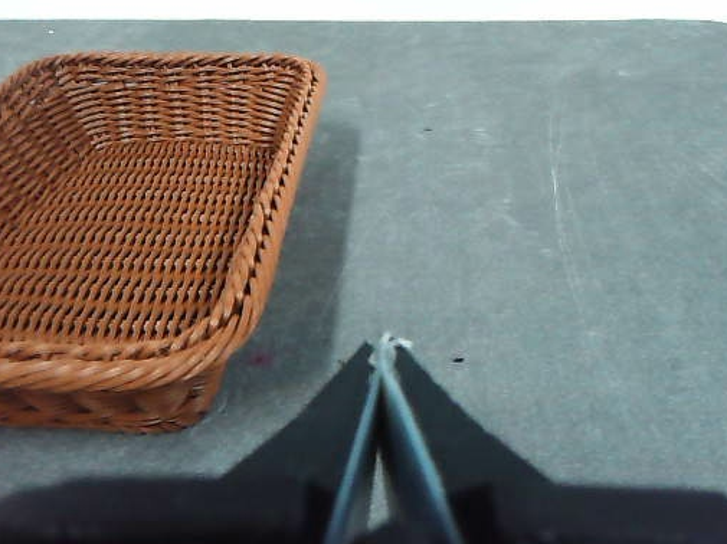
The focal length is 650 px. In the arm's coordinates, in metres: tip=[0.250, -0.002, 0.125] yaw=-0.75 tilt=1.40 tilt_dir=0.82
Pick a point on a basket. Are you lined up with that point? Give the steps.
Basket: pixel (111, 235)
Spot straight below the gripper: below the picture
Offset right in the picture ~ -0.146 m
Offset up in the picture ~ 0.195 m
Picture right, in the arm's axes = (cos(yaw), sin(yaw)) = (cos(-0.75), sin(-0.75)) = (0.732, -0.682)
Picture up, in the arm's axes = (-sin(yaw), cos(yaw)) = (0.682, 0.732)
Move = offset right * picture right + offset up * picture up = -0.146 * (0.732, -0.682) + 0.195 * (0.682, 0.732) = (0.026, 0.242) m
Target = tip + move = (0.250, -0.002) + (0.026, 0.242) = (0.276, 0.240) m
Length of the move = sqrt(0.026**2 + 0.242**2) = 0.243 m
Lined up (within 0.02 m)? 0.243 >= 0.02, so no
